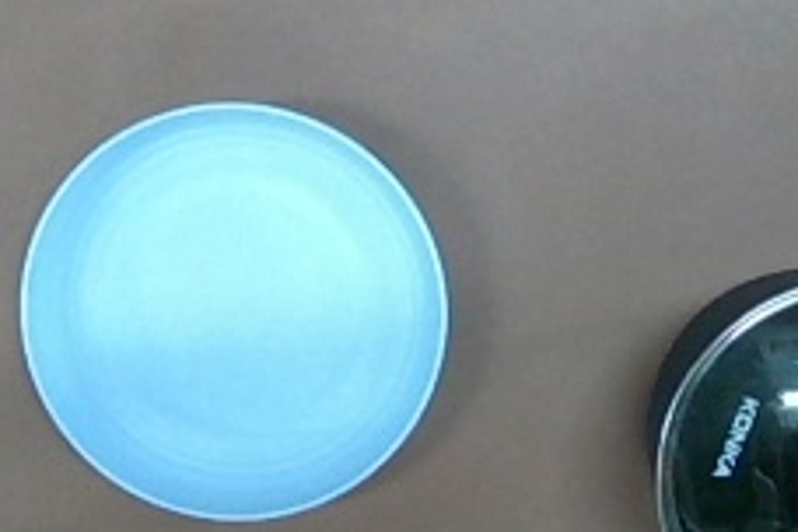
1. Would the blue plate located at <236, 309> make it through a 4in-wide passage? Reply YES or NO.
NO.
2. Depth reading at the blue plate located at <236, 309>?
25.7in.
